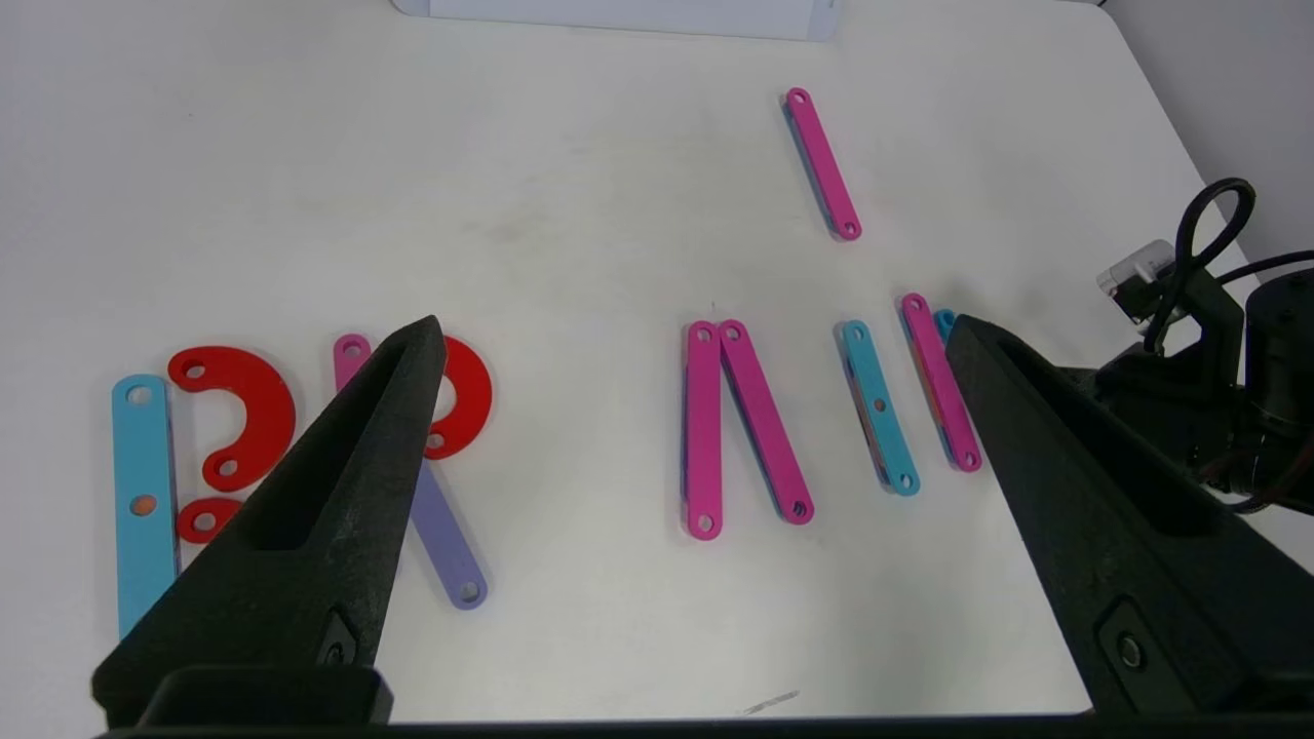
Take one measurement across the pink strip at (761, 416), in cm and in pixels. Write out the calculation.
Physical size: about 12.9 cm
Edge pixels: (725, 322), (802, 524)
Apparent size = sqrt((802 - 725)^2 + (524 - 322)^2) = 216 px
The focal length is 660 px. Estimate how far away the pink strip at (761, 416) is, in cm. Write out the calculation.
Distance from the camera = focal length * physical size / apparent size = 660 * 12.9 / 216 = 39.4 cm
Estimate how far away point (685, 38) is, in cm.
50.0
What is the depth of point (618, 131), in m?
0.448
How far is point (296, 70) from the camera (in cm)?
38.8
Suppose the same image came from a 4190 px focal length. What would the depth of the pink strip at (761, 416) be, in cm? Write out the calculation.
Distance from the camera = focal length * physical size / apparent size = 4190 * 12.9 / 216 = 250.2 cm
